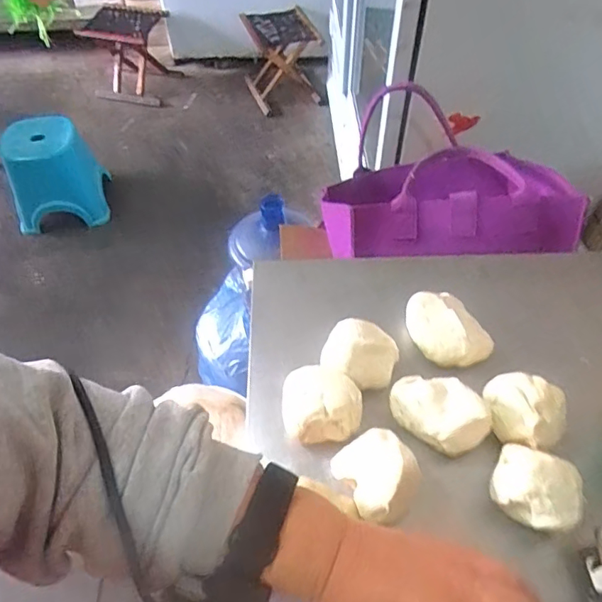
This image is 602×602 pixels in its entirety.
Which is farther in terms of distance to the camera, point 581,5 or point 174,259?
point 174,259

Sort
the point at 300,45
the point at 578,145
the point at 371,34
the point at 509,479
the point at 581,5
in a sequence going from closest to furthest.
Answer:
the point at 509,479 < the point at 581,5 < the point at 578,145 < the point at 371,34 < the point at 300,45

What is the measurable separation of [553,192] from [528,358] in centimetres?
25.2

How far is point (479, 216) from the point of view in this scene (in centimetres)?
68.6

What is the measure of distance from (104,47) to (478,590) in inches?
101.64

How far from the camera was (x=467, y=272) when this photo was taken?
0.60 metres

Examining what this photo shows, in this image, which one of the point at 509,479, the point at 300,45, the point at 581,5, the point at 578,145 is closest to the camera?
the point at 509,479

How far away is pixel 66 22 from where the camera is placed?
2289 mm

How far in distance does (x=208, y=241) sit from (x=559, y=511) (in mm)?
1506

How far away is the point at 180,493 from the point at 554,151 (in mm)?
1190

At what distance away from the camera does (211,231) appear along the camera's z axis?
1.77 meters

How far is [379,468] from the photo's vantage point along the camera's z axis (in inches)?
16.64

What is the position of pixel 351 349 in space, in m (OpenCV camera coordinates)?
(0.048, 0.046, 0.487)

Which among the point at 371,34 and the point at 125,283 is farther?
the point at 125,283

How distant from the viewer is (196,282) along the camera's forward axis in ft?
5.71

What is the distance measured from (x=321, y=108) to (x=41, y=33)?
1358mm

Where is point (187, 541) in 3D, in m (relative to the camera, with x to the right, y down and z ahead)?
(-0.064, 0.135, 0.286)

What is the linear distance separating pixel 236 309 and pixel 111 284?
863mm

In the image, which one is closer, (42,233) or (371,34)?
(371,34)

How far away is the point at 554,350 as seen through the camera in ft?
1.79

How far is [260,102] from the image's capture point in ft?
7.65

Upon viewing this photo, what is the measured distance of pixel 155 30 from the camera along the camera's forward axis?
2308 mm

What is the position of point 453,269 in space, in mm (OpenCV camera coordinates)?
(180, -37, 601)
